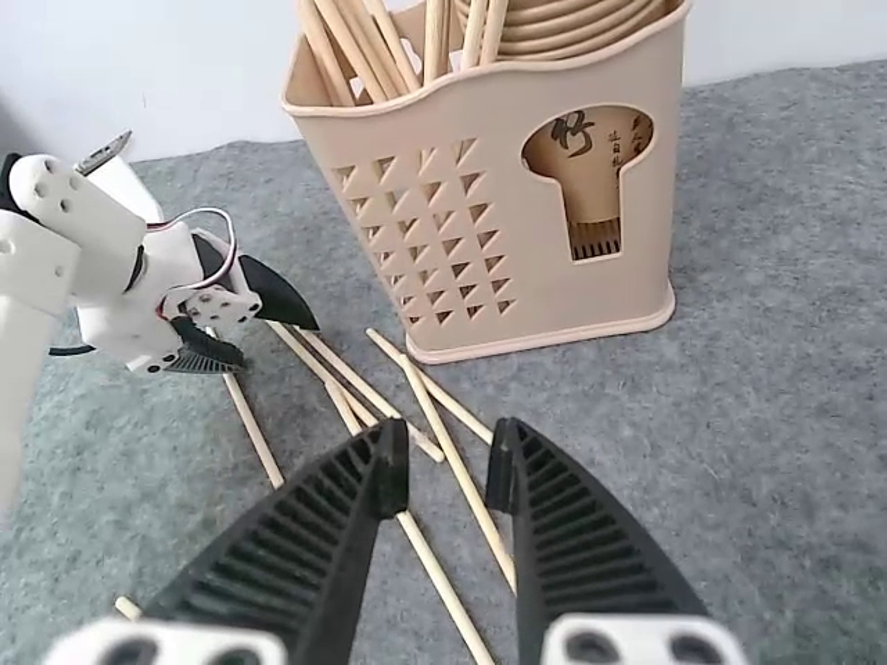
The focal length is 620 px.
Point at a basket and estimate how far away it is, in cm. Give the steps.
Position in the image: (525, 209)
Edge pixels: (342, 203), (674, 169)
Size in the image = sqrt((674 - 342)^2 + (203 - 169)^2) = 334 px
Actual size: about 13.3 cm
Depth = focal length * actual size / size in the image = 620 * 13.3 / 334 = 24.7 cm
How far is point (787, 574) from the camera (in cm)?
23.2
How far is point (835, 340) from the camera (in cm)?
28.5
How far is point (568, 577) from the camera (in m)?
0.088
